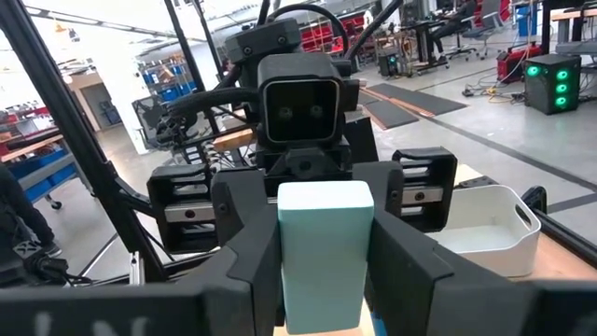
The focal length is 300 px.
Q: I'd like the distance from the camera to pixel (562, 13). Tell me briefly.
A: It's 292 cm away.
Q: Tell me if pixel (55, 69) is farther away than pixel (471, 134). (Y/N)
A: N
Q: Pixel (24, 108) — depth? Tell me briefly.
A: Its depth is about 380 cm.
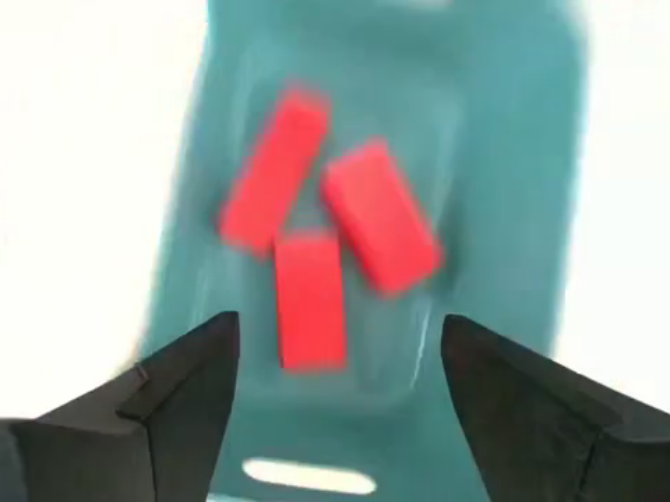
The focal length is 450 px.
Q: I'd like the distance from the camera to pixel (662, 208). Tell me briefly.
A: It's 26 cm away.
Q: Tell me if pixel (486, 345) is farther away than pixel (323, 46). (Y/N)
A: N
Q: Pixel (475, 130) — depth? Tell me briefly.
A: Its depth is about 23 cm.
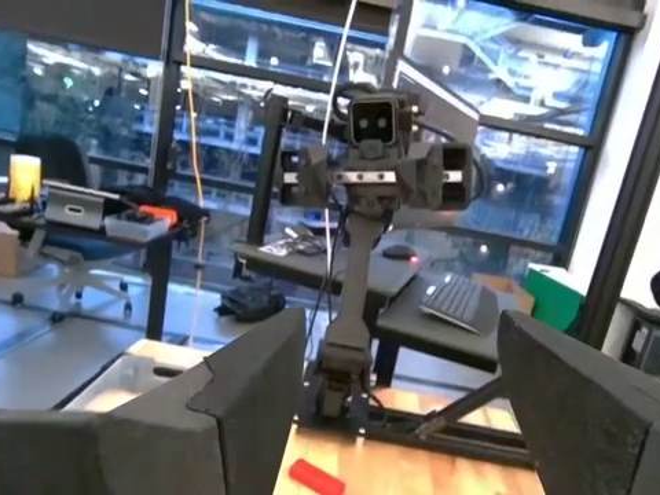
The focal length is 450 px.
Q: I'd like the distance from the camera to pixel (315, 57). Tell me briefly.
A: It's 343 cm away.
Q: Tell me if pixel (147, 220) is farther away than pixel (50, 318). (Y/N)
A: N
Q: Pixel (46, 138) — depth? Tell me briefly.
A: Its depth is about 295 cm.
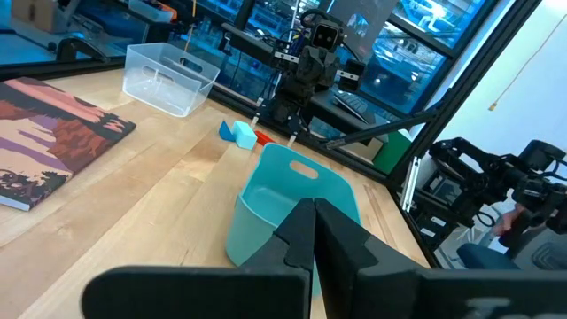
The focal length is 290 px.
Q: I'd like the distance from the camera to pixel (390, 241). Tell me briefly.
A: It's 54 cm away.
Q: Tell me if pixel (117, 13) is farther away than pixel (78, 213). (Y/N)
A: Y
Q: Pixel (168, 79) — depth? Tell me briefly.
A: Its depth is about 53 cm.
